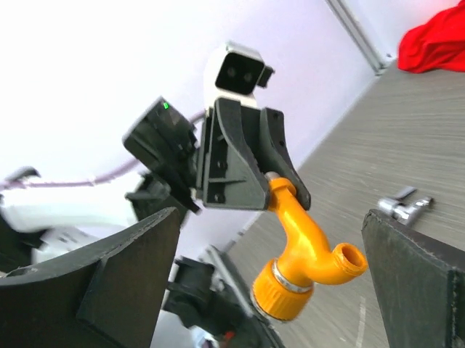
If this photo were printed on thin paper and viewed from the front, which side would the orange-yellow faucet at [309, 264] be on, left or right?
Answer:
right
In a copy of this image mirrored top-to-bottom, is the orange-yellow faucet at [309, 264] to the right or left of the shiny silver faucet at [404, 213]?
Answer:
left
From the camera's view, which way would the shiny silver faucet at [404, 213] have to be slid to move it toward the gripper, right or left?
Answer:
left
